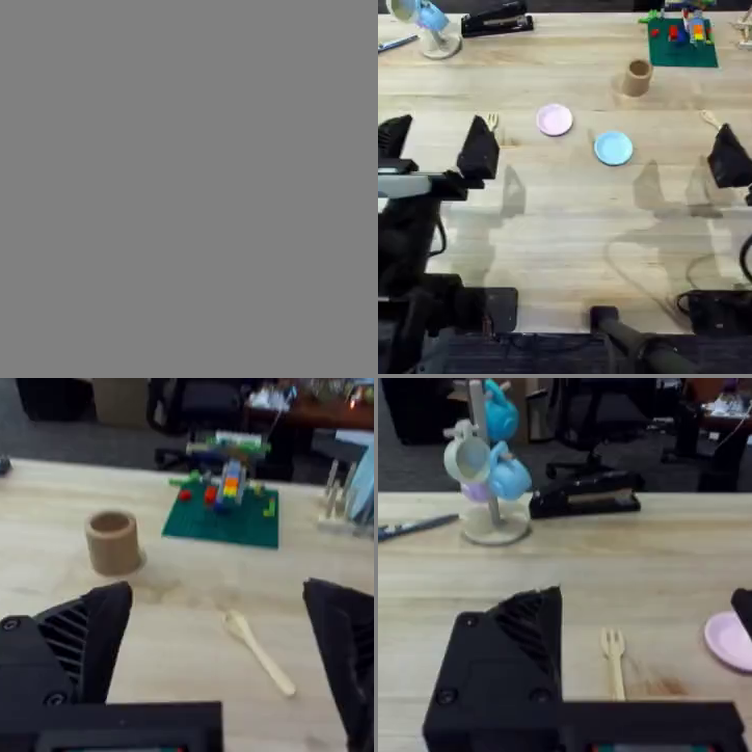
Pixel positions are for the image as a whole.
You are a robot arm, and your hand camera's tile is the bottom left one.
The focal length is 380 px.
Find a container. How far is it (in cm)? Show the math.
Pixel: (111, 542)
Edge pixels: (107, 510), (121, 575)
Size in pixels = sqrt((121 - 107)^2 + (575 - 510)^2) = 66 px
Actual size ≈ 8.0 cm
Distance from the camera = focal length * actual size / size in pixels = 380 * 8.0 / 66 = 46.1 cm
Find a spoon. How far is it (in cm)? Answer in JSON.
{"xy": [258, 650], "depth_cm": 37.6}
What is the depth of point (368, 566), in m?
0.50
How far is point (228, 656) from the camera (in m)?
0.38
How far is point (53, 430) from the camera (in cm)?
304.1
